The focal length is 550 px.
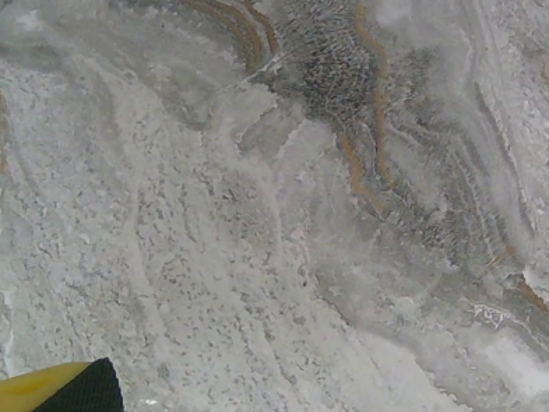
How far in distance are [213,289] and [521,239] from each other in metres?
0.110

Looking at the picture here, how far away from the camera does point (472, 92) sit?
188 millimetres

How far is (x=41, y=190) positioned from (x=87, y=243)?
2.0 cm

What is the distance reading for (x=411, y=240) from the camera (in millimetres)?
184

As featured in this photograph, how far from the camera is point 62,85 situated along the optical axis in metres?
0.170

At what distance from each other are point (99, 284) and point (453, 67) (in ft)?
0.447

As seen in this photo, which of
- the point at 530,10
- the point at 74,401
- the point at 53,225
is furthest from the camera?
the point at 530,10

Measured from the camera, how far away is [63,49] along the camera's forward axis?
170mm

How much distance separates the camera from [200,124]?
17.5 centimetres

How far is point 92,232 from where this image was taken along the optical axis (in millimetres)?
170

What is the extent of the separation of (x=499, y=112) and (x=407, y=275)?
69 millimetres

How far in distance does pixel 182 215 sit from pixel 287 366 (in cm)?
5.8

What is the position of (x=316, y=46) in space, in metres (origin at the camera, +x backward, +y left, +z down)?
(-0.181, -0.014, -0.053)

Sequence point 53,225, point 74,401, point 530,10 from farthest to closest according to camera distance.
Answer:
point 530,10 > point 53,225 > point 74,401

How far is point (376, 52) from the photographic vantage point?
0.184 meters

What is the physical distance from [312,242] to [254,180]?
2.7 cm

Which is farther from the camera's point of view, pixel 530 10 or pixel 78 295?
pixel 530 10

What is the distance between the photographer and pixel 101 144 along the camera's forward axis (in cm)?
17.1

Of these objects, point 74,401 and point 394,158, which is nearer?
point 74,401

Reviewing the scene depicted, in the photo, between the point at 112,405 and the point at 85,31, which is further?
the point at 85,31

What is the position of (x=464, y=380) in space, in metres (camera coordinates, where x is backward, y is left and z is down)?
(-0.185, -0.066, 0.061)

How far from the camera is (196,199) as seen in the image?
6.86 inches

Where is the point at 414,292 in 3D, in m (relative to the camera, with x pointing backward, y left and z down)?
(-0.183, -0.048, 0.030)
